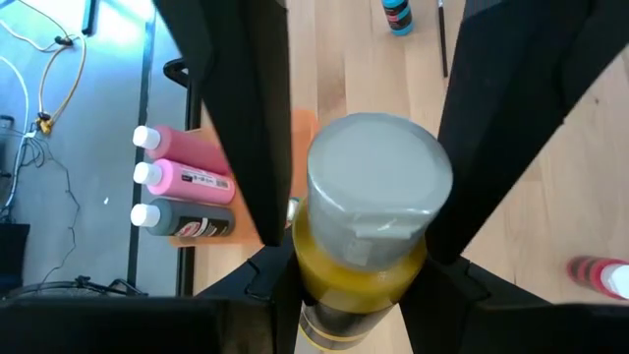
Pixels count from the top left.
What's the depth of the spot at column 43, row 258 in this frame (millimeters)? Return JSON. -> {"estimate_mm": 2086}
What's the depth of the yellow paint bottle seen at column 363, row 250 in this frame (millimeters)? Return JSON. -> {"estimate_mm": 60}
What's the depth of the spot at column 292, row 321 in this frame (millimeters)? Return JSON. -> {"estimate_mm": 78}
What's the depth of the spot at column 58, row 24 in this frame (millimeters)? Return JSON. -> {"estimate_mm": 2499}
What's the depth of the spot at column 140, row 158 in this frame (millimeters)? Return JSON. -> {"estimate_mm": 1878}
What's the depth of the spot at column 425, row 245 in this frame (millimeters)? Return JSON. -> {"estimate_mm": 75}
